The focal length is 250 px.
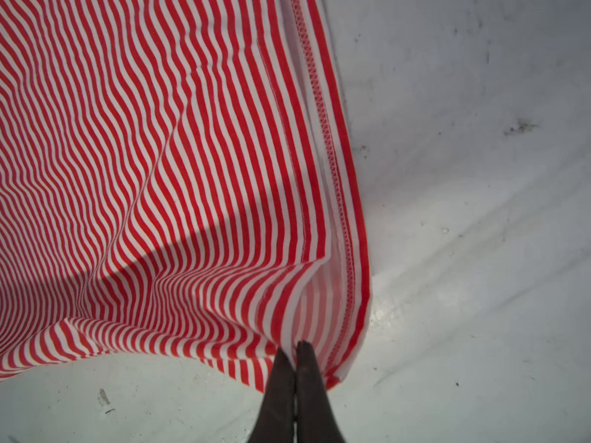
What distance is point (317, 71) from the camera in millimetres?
141

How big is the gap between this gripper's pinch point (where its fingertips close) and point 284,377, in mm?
20

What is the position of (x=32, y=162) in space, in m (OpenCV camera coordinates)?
(-0.240, -0.050, 0.223)

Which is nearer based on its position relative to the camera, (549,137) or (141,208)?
(549,137)

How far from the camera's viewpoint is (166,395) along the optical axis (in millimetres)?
237

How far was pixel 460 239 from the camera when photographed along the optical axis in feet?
0.464

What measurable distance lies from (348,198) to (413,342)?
9.5 cm

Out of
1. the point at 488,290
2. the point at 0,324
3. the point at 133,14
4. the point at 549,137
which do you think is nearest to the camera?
the point at 549,137

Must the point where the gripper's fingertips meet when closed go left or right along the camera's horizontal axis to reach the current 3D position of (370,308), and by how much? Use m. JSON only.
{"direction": "right", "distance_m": 0.050}

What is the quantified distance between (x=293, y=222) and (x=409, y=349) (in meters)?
0.107

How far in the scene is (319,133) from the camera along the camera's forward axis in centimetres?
14.7

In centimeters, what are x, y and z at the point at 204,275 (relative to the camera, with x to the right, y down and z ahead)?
(-6.6, 3.6, 18.0)

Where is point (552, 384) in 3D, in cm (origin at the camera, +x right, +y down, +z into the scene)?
(14.4, 8.5, 14.4)

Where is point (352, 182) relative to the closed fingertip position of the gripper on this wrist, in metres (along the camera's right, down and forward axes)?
(0.036, -0.070, 0.053)

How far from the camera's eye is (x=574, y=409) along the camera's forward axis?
143mm

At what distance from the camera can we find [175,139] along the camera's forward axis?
170mm

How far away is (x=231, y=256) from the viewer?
0.176 m

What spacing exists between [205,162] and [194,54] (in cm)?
6.3

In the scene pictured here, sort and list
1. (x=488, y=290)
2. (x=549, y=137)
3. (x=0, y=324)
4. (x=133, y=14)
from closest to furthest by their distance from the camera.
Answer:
(x=549, y=137) → (x=488, y=290) → (x=133, y=14) → (x=0, y=324)

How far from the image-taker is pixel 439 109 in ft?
0.431

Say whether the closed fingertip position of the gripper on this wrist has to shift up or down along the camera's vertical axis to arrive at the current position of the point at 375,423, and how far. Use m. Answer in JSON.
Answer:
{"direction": "down", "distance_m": 0.086}

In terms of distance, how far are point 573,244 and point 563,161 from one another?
4.0 cm

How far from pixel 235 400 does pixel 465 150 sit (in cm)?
24.0

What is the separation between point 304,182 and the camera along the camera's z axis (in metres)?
0.152

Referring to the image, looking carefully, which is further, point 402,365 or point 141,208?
point 141,208

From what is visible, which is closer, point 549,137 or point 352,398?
point 549,137

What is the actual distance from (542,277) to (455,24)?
0.131 metres
